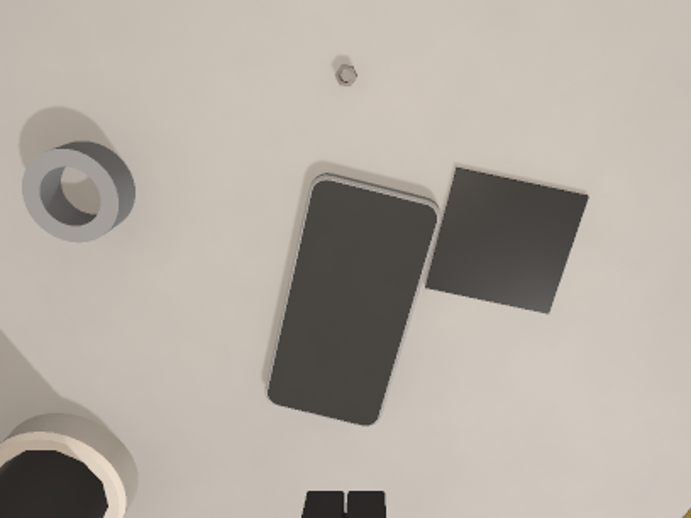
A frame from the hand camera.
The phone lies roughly 19cm from the fingertips.
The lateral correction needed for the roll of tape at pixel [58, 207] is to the left.
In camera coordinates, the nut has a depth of 28cm.
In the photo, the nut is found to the left of the gripper.
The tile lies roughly 20cm from the fingertips.
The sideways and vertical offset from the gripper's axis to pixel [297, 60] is 4cm to the left and 9cm up.
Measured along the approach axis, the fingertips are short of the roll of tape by 19cm.
